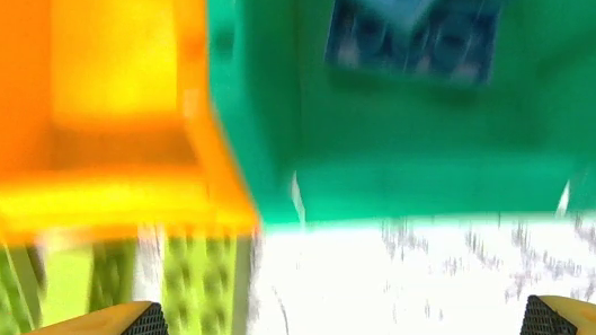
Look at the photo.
> To get the tool pointing straight at the green open-topped plastic bin near (313, 106), which way do I go and by how much in cm? Roughly is fine. Reply in plain English.
1 cm to the left and 1 cm up to line up with the green open-topped plastic bin near (313, 106).
> How far does the TCP still need to travel forward to reach the level of the green open-topped plastic bin near (313, 106) in cm? Roughly is fine. Tell me briefly.
Roughly 11 cm.
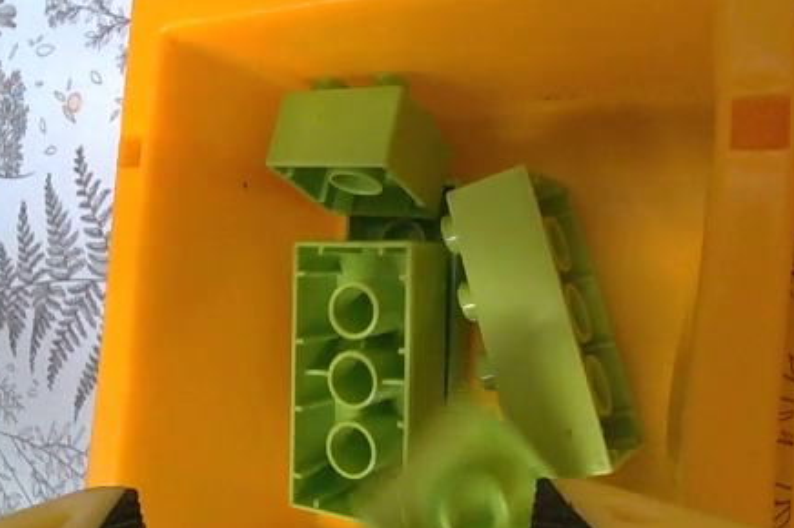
> How far does the TCP still need to travel forward to reach the level of the blurred lime brick near (461, 510) in cm? Roughly is fine. Tell me briefly.
Roughly 3 cm.
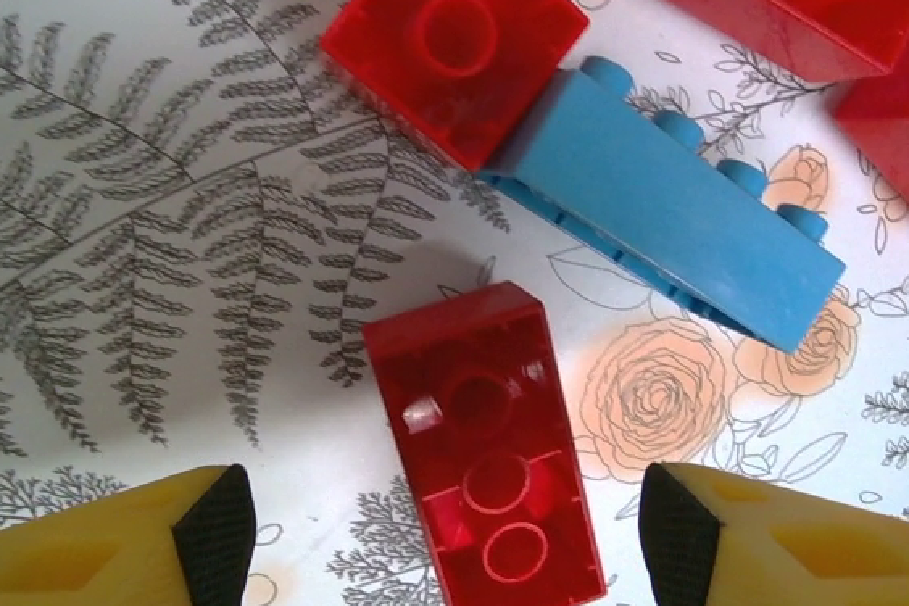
> How far does the TCP still need to travel forward to reach the level of the blue brick near (671, 221) in cm? Roughly is fine. Tell me briefly.
Roughly 3 cm.
